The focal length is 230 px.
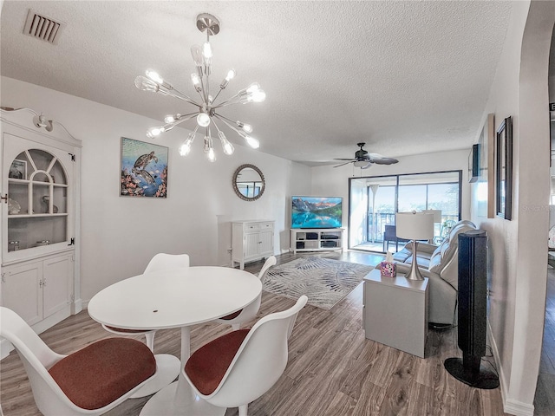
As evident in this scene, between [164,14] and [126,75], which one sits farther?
[126,75]

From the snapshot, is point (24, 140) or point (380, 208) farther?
point (380, 208)

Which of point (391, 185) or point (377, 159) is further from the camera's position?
point (391, 185)

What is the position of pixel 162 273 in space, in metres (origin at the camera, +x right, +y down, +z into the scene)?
(-0.90, 0.52, 1.81)

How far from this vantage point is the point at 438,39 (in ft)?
5.50

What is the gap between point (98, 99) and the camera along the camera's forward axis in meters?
2.65

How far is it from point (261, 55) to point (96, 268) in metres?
2.98

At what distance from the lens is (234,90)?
7.86 feet

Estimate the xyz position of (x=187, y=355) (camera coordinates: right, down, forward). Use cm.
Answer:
(-57, 94, 146)

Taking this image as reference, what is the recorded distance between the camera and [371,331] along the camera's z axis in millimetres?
2127

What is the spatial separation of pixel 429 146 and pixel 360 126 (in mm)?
2064

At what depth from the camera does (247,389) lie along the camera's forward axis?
990 mm

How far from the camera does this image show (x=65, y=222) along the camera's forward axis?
2473 millimetres

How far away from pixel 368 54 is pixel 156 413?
9.41ft

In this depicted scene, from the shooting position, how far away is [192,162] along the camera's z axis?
12.4ft

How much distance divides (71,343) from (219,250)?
2.42 meters

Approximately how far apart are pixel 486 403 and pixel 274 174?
4852mm

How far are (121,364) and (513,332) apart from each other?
2.16 metres

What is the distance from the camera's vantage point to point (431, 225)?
198 cm

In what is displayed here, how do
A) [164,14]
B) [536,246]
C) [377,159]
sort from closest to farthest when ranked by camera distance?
[536,246] → [164,14] → [377,159]

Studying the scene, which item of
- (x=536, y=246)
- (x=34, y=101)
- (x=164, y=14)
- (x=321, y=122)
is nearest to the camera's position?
(x=536, y=246)

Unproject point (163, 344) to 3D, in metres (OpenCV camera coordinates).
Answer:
(-1.03, 1.23, 2.07)

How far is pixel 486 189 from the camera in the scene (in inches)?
85.2
